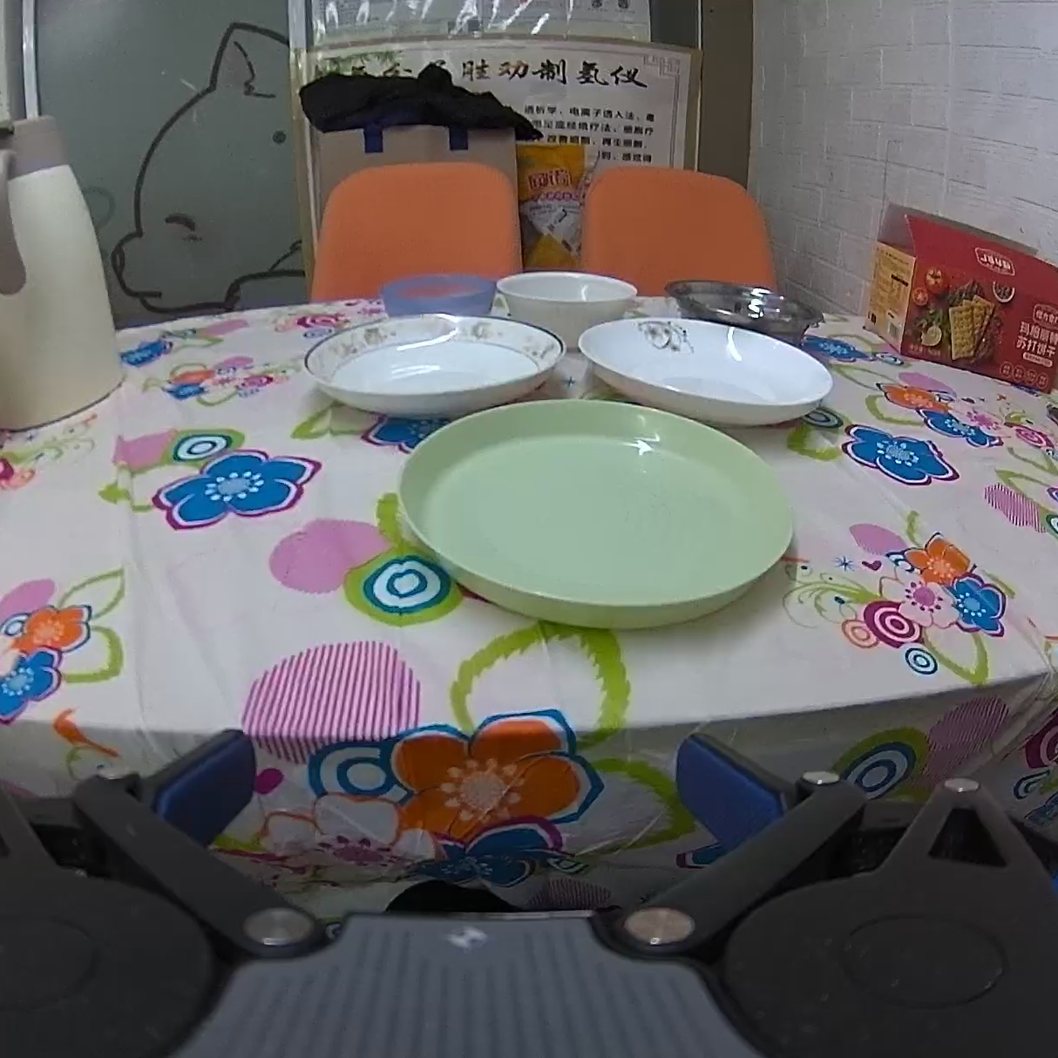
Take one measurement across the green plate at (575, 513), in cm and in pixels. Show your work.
True span ≈ 17.4 cm
Edge pixels: (401, 503), (792, 525)
Span in the image = √((792 − 401)² + (525 − 503)²) = 392 px
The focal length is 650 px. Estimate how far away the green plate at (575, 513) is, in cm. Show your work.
Depth = focal length × true span / span in the image = 650 × 17.4 / 392 = 28.9 cm
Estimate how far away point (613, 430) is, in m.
0.352
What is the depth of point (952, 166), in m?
0.586
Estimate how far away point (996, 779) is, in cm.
23.3
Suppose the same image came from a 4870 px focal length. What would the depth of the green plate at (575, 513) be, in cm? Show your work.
Depth = focal length × true span / span in the image = 4870 × 17.4 / 392 = 216.2 cm
